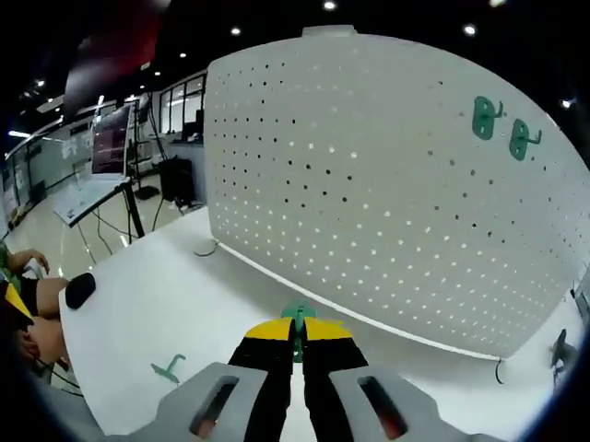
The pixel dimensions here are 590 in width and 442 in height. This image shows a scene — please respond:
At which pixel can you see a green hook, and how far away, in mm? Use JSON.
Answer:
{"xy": [297, 313], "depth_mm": 128}

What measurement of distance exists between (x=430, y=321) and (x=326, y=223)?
8.60 inches

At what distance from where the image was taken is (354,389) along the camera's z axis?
4.4 cm

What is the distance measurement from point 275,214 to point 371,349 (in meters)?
0.25

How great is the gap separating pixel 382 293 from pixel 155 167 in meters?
4.79

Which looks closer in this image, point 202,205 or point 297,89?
point 297,89

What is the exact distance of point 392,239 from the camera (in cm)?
20.7

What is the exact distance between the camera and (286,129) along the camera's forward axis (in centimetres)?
21.7

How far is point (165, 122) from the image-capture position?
4264 mm

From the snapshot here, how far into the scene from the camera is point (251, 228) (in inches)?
12.76

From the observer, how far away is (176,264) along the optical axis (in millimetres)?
332

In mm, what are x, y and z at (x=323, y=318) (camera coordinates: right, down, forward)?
(39, 141, 279)

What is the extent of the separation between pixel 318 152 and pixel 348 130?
4.4 centimetres

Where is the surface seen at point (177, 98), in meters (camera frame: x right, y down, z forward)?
(-3.503, -3.768, 3.907)

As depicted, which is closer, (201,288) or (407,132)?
(407,132)

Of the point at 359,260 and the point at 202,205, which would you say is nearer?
the point at 359,260

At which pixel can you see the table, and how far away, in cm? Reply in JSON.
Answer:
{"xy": [147, 304], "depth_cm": 23.9}

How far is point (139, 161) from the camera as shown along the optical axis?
117.02 inches

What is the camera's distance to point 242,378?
4.9 cm
